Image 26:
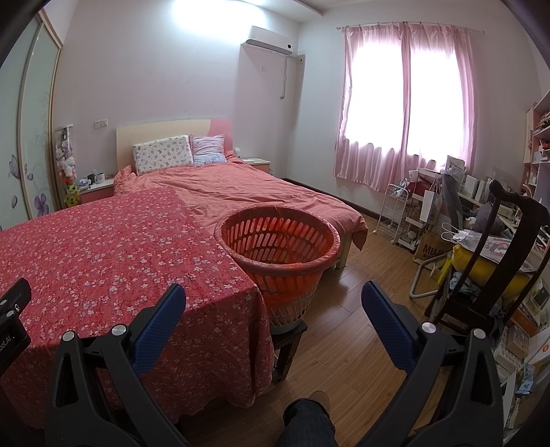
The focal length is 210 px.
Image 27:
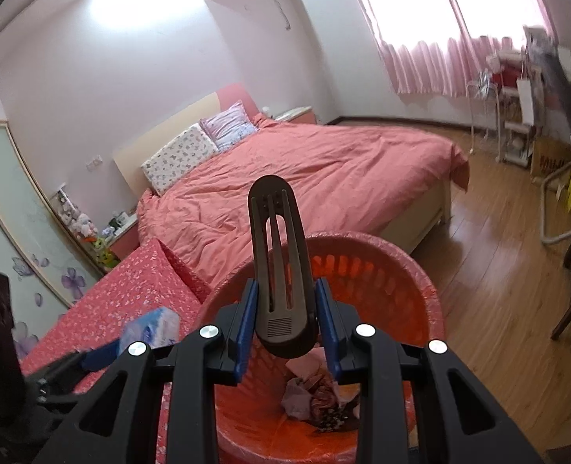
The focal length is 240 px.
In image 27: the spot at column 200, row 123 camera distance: 2.00m
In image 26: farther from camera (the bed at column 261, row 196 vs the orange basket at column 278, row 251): the bed
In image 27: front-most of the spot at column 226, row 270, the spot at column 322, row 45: the spot at column 226, row 270
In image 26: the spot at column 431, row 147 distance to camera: 1.64m
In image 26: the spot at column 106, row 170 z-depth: 1.76m
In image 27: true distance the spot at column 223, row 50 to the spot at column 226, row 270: 2.36m
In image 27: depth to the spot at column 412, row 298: 0.20m
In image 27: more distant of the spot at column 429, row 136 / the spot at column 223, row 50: the spot at column 223, row 50
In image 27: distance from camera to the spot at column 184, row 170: 1.90m
